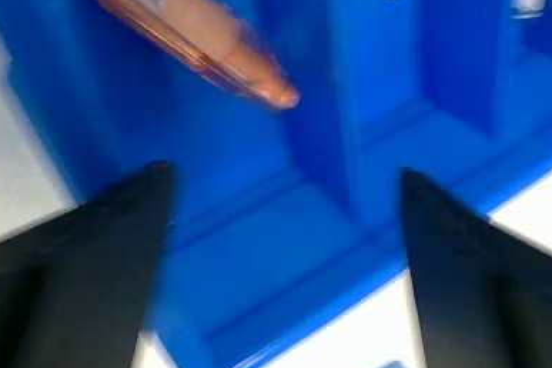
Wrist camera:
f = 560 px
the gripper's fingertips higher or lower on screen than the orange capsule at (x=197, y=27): lower
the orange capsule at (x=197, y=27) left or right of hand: left
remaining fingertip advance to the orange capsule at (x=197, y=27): 0.060 meters
